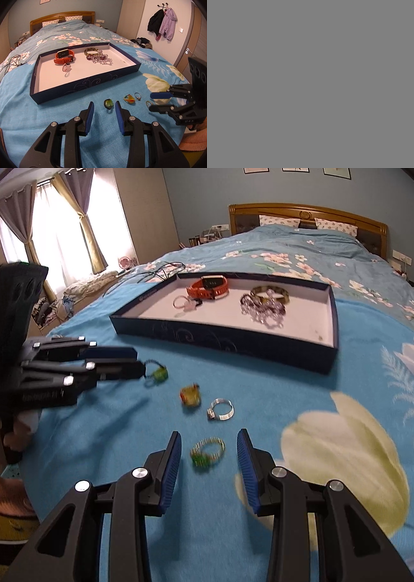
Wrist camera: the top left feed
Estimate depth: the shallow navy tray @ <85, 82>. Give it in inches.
Roughly 6.1 inches.

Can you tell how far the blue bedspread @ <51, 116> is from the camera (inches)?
About 4.3 inches.

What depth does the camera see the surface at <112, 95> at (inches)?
Depth: 6.6 inches.

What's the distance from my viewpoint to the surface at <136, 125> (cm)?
Maybe 6.4 centimeters.

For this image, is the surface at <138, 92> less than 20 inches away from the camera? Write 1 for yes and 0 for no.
1

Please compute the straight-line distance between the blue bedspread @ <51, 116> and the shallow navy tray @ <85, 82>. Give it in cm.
The distance is about 9.3 centimeters.

